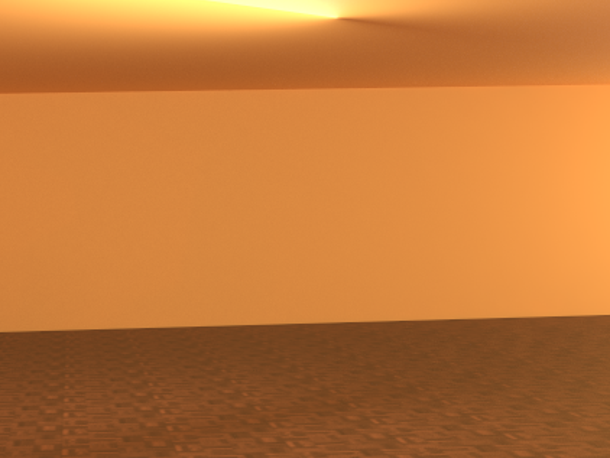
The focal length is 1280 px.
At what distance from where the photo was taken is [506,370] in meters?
6.81

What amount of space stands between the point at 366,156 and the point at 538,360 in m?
2.75

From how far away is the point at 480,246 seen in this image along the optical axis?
31.8 ft

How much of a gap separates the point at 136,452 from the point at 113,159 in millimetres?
4799

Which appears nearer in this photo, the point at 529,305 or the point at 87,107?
the point at 87,107

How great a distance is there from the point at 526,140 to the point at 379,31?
3.71m

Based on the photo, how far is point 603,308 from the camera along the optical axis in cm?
986

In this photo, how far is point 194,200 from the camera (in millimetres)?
9291

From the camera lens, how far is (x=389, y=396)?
595 centimetres

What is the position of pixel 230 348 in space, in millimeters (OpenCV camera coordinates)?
(-460, 740, 7886)

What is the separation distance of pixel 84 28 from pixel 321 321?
417cm

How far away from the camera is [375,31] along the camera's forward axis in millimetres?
6256

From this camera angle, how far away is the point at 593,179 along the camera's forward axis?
9.83m

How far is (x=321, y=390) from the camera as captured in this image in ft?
20.1

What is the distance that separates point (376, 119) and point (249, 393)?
12.8 feet

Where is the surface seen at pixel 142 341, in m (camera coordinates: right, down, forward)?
(-1.07, 0.74, 8.34)

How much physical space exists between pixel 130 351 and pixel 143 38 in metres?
2.31

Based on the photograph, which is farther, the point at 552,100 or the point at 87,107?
the point at 552,100

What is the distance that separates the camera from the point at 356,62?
25.3ft

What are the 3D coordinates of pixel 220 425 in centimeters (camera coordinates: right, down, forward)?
(-34, 80, 520)

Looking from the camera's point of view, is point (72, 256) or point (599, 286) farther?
point (599, 286)
